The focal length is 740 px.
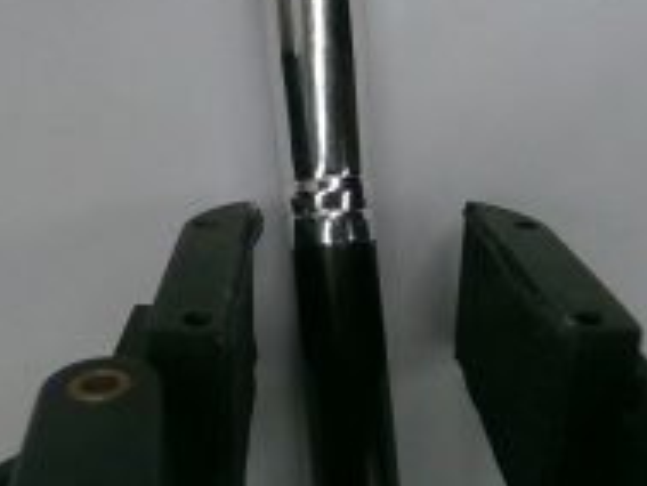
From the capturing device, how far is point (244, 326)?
0.276ft

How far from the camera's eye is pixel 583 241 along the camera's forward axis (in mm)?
112

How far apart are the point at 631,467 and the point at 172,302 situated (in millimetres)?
45

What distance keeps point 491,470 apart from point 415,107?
0.054m

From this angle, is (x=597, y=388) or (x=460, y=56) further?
(x=460, y=56)

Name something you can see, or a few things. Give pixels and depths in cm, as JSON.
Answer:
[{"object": "makeup brush", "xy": [333, 237], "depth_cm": 9.9}]

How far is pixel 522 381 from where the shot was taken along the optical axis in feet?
0.253

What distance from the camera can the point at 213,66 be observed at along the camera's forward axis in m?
0.110

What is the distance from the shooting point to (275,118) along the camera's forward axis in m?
0.110

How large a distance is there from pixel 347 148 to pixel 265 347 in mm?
32

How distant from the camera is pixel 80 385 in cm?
6.6

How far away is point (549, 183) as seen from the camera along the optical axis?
0.112 m

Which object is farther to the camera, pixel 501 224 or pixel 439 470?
pixel 439 470

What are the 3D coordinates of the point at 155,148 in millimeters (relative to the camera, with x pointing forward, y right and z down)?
(109, -25, -14)

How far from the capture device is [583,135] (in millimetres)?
113

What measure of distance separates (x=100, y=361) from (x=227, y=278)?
0.015 m

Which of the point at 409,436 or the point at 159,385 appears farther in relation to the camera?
the point at 409,436

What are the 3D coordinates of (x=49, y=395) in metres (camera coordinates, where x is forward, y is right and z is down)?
(0.064, -0.024, 0.013)
